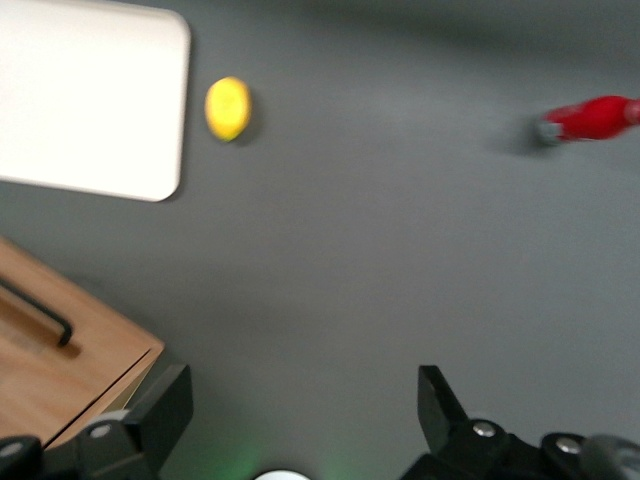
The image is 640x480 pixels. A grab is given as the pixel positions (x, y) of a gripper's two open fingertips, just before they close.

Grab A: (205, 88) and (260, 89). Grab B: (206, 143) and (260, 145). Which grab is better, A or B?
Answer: A

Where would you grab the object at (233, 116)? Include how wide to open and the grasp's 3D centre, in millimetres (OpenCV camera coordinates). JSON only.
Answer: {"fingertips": [[203, 113], [262, 112]], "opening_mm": 87, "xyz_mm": [-135, -187, 567]}

